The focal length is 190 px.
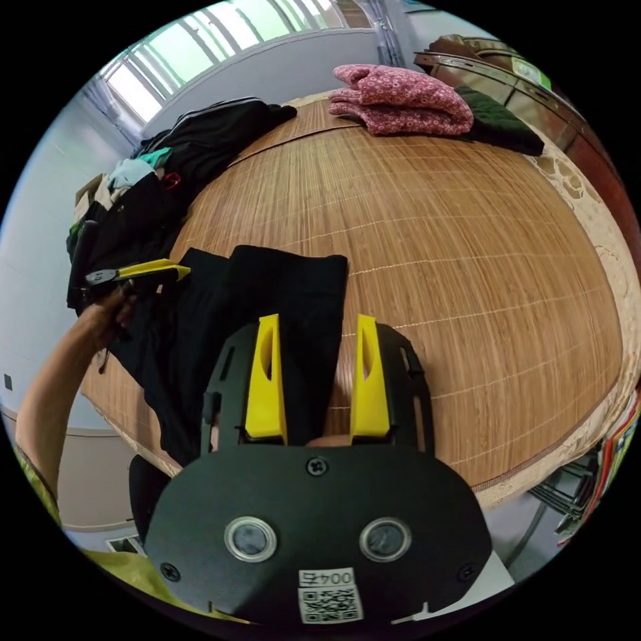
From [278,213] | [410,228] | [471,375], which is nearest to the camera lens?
[471,375]

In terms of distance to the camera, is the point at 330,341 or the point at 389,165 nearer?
the point at 330,341

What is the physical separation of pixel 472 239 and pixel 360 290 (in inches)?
7.80

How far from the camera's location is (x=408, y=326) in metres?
0.200

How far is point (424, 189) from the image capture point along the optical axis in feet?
0.823

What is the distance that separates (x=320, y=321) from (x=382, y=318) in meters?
0.075

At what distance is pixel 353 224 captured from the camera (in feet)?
0.860

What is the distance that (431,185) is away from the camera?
0.250 metres

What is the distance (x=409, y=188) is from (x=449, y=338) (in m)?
0.270

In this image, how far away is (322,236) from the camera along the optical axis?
0.271 meters

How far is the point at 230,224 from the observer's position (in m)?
0.350

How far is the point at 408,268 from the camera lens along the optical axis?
22.0cm

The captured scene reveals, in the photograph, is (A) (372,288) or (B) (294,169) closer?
(A) (372,288)

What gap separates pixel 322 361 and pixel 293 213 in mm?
270

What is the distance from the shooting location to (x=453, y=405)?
0.529 feet

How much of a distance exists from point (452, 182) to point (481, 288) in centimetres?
24.0

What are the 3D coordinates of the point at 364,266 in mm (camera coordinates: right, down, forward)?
(58, -78, 237)

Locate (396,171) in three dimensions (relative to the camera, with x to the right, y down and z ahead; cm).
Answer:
(14.9, -30.3, 27.8)

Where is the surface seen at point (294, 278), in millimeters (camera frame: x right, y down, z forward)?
(-39, -64, 254)

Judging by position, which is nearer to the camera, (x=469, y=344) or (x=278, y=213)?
(x=469, y=344)

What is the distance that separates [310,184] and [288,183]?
6.5 centimetres

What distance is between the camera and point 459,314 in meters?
0.187

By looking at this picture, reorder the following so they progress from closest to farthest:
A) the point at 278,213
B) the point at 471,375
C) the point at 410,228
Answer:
1. the point at 471,375
2. the point at 410,228
3. the point at 278,213
